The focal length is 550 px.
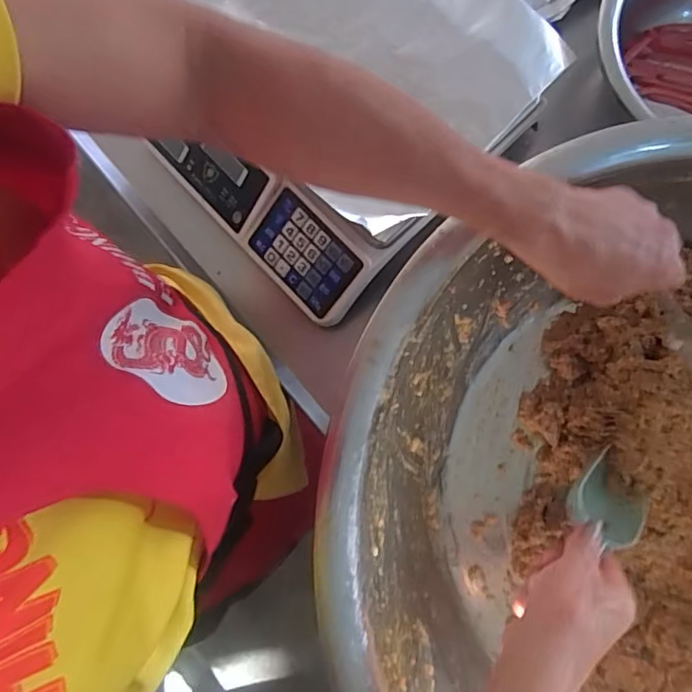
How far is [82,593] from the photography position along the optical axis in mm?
261

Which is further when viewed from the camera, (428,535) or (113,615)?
(428,535)

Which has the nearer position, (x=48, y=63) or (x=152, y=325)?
(x=48, y=63)

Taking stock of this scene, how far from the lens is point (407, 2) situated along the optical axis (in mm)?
534

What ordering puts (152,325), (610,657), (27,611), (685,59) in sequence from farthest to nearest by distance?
(685,59), (610,657), (152,325), (27,611)

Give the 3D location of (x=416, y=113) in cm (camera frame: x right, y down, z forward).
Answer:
(4.4, -14.4, 32.1)

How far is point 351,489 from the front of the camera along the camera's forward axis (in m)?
0.396

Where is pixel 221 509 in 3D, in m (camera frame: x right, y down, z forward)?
(-0.073, 0.097, 0.363)

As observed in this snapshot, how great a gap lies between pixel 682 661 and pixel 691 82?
1.944ft

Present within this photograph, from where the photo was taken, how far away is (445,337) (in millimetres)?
504

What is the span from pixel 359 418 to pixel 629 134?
315mm

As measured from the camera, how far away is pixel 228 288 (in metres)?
0.618

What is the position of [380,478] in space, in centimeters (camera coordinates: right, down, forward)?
(3.1, 10.2, 45.1)

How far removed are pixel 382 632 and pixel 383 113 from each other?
0.350 m

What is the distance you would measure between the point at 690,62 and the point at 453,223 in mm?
432

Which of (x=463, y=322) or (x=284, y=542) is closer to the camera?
(x=463, y=322)

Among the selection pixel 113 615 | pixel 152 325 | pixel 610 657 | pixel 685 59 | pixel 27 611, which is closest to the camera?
pixel 27 611

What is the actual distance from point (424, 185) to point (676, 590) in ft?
1.405

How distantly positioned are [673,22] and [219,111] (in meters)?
0.586

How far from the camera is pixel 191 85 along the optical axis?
0.298 meters

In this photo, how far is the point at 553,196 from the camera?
0.330 m

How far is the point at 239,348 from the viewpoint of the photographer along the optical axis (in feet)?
1.631

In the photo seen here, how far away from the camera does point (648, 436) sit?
0.472 metres
